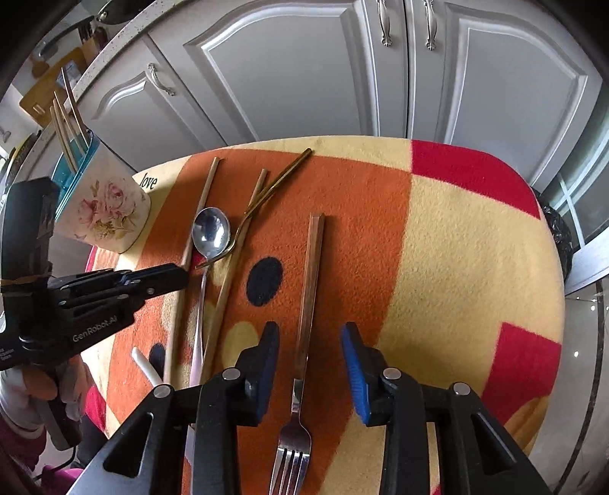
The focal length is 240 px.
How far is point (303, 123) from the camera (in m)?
0.44
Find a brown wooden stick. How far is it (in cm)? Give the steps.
Pixel: (316, 222)
Edges: (299, 379), (317, 213)
Span in pixels = sqrt((317 - 299)^2 + (379 - 213)^2) = 167 px
Physical span: about 11.5 cm
Depth = focal length * physical span / span in pixels = 240 * 11.5 / 167 = 16.5 cm
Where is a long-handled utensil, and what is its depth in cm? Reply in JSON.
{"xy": [269, 191], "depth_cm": 18.5}
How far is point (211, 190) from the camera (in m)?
0.22
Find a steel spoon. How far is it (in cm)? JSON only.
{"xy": [212, 225], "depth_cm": 17.9}
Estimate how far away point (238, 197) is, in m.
0.20
